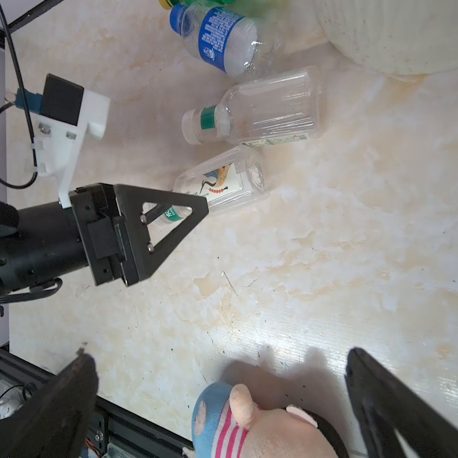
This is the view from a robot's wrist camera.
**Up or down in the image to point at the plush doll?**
Down.

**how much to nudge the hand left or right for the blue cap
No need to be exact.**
Left by 2 inches.

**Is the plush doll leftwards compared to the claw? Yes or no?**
No.

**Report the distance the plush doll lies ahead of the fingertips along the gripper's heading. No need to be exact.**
3 inches.

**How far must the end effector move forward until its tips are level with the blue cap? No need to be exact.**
13 inches.

